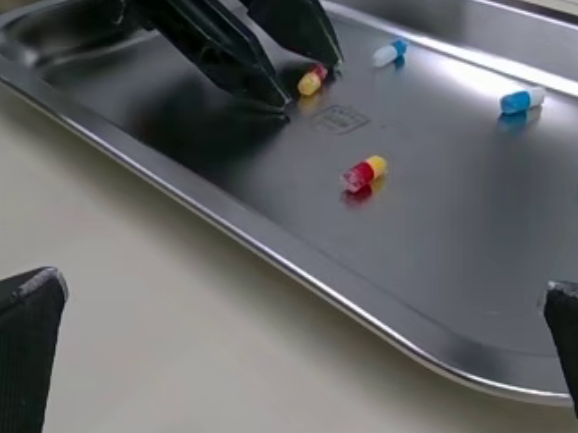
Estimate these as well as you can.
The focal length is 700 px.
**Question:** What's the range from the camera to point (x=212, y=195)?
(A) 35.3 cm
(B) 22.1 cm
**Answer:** (B)

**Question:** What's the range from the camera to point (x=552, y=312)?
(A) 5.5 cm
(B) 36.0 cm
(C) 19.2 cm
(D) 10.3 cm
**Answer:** (D)

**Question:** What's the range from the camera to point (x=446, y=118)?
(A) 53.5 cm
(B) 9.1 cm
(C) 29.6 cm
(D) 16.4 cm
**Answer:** (C)

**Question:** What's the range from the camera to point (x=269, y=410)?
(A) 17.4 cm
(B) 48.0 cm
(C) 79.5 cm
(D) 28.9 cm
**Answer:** (A)

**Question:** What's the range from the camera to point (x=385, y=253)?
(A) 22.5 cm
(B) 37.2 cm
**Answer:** (A)

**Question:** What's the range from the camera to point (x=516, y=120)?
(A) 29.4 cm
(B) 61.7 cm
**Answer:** (A)

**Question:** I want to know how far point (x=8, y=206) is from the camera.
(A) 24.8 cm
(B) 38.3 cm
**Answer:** (A)

